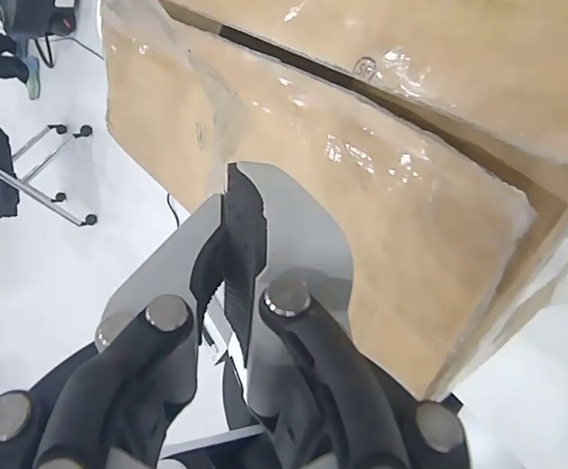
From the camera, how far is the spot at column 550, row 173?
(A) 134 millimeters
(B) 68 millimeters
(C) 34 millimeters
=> (A) 134 millimeters
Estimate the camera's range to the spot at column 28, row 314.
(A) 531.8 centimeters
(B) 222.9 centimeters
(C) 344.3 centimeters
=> (C) 344.3 centimeters
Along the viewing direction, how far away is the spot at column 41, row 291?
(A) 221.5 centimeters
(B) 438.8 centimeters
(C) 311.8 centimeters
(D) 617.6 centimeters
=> (C) 311.8 centimeters
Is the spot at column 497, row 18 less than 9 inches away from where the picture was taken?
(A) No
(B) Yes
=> (B) Yes
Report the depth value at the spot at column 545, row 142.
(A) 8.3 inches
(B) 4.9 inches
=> (B) 4.9 inches
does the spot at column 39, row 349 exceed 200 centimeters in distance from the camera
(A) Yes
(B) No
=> (A) Yes
